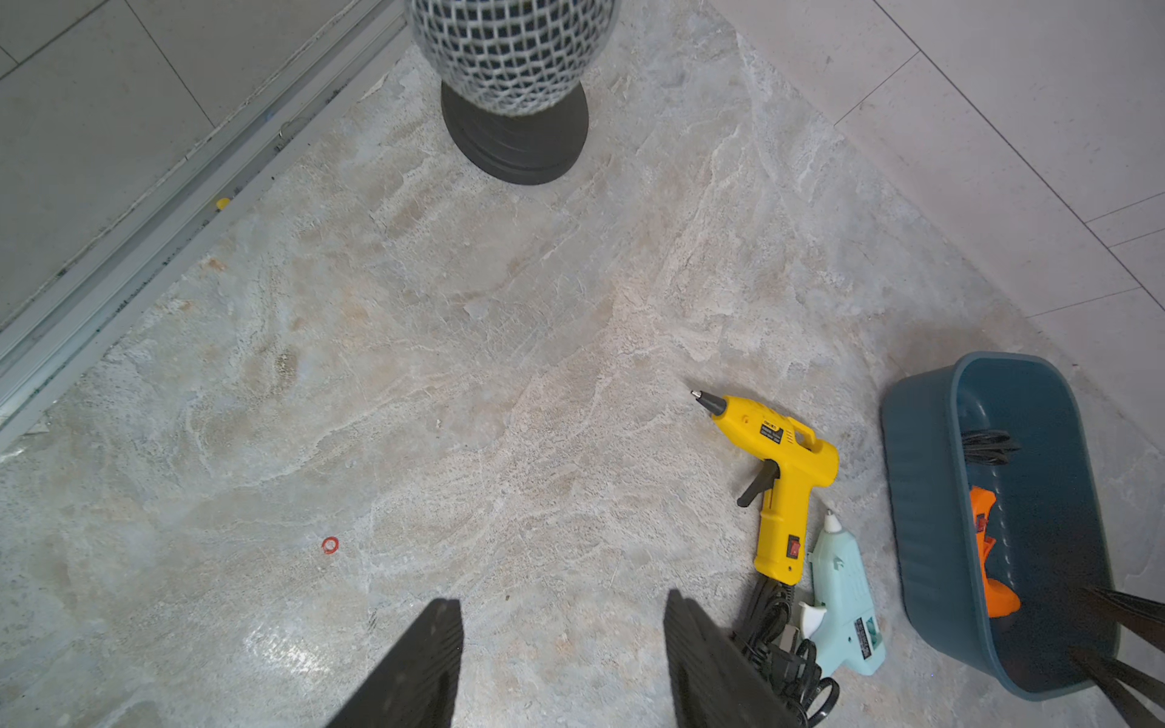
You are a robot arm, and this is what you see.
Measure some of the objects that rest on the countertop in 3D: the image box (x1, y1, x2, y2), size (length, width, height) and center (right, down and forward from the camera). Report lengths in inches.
1. yellow glue gun: [692, 391, 839, 585]; [5.7, 3.5, 0.9]; [6.0, 3.0, 12.7] in

